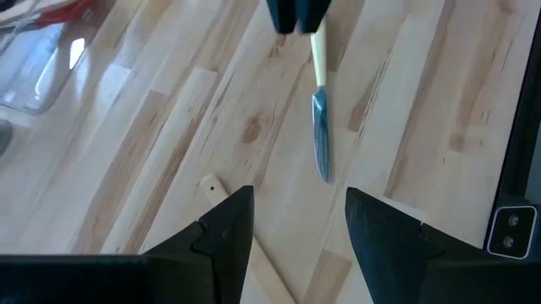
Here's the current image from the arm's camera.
Q: How far is the wooden handle at (318, 43) from me, looking through this camera? No need to be exact.
A: About 33 cm.
Q: What distance along the pointing axis separates the jaws from the small knife at (319, 101)? No need to be exact.
A: About 22 cm.
Q: up or down, tool frame, gripper line to the wooden handle at (318, 43), how far
No need to be exact.
A: Up by 7 cm.
Q: how much do we translate the arm in the plane perpendicular to the gripper's axis to target the small knife at (319, 101)
No need to be exact.
A: Right by 4 cm and up by 1 cm.
